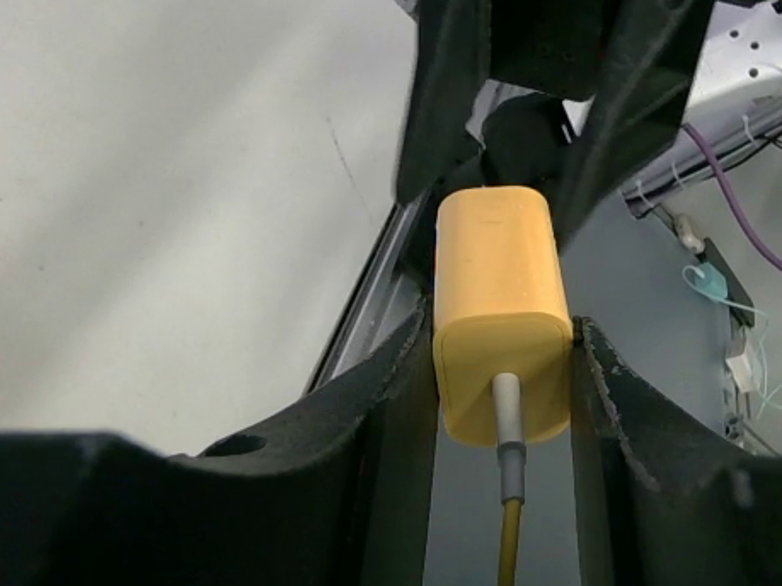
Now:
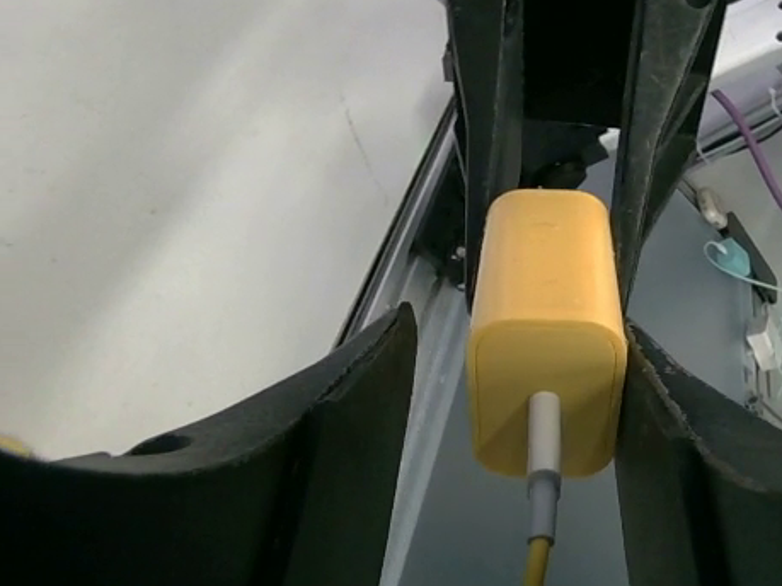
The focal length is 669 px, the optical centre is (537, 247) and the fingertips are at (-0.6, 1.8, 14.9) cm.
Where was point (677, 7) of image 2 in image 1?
[654, 7]
